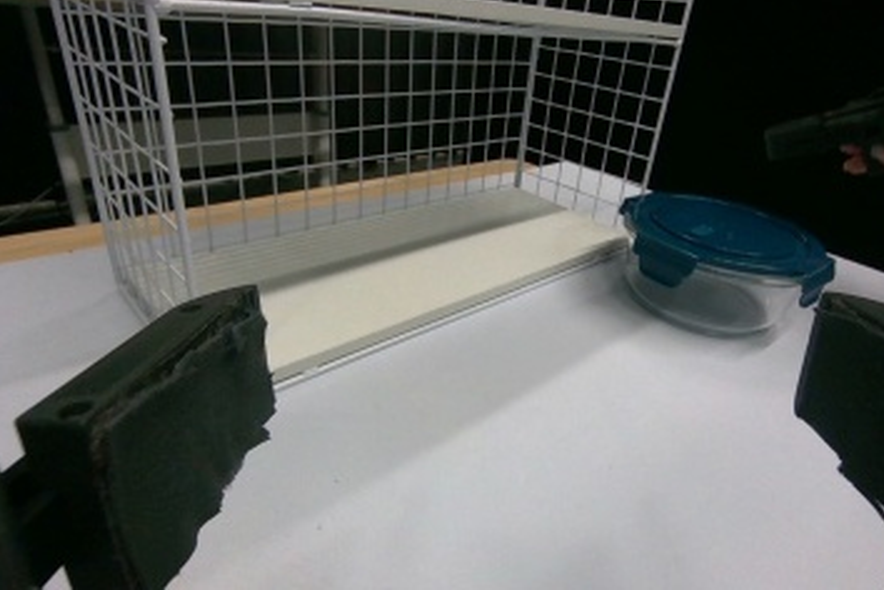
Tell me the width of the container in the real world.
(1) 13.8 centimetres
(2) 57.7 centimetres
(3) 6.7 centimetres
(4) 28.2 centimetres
(1) 13.8 centimetres

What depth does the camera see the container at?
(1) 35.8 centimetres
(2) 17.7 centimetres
(1) 35.8 centimetres

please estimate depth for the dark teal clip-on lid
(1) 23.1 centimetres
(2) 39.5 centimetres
(2) 39.5 centimetres

